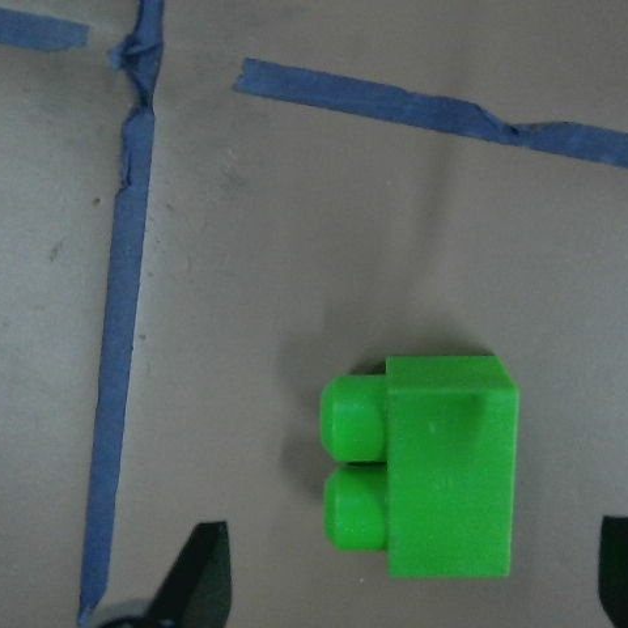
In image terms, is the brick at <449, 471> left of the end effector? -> No
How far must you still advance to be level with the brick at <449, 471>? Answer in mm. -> 19 millimeters
